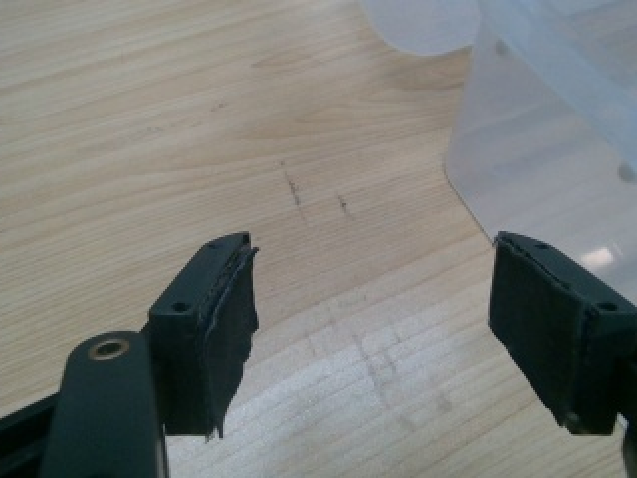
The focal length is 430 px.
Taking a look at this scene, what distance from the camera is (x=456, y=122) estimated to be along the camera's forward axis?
0.20m

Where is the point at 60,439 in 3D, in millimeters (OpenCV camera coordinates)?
(-31, 24, 52)

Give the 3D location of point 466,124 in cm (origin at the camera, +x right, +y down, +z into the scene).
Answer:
(6.5, -5.1, 18.8)

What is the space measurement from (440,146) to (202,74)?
151mm

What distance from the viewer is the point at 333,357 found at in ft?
0.58

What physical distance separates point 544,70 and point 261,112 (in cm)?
15.9

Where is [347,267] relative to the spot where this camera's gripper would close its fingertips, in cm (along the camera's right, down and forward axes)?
(0.0, 0.7, 8.6)

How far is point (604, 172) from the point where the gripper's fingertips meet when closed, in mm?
79

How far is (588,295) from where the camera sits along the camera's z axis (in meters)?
0.07

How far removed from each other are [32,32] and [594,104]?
0.34 meters

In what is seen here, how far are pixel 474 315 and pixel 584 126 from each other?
3.46 inches

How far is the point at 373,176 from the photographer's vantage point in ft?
0.73

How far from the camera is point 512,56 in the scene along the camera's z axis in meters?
0.15

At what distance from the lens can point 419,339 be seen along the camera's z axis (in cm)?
17.9

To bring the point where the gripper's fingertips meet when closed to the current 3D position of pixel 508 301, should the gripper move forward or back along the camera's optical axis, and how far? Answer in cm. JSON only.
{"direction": "back", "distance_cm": 1.7}

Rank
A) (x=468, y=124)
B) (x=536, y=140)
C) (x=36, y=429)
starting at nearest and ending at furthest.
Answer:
(x=36, y=429) → (x=536, y=140) → (x=468, y=124)

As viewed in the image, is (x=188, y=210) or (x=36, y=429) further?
(x=188, y=210)

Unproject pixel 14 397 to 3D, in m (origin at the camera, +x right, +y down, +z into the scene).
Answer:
(-0.122, 0.064, 0.174)

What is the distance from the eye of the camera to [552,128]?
14.1 cm

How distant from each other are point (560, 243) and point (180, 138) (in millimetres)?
196

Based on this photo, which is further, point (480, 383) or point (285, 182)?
point (285, 182)

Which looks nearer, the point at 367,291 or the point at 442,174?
the point at 367,291

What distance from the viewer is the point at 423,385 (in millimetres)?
170

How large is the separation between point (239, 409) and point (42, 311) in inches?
3.96

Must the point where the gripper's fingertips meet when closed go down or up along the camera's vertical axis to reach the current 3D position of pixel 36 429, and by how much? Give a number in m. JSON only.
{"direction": "down", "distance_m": 0.022}

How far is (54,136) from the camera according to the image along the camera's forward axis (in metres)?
0.24

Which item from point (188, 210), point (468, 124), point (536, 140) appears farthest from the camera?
point (188, 210)
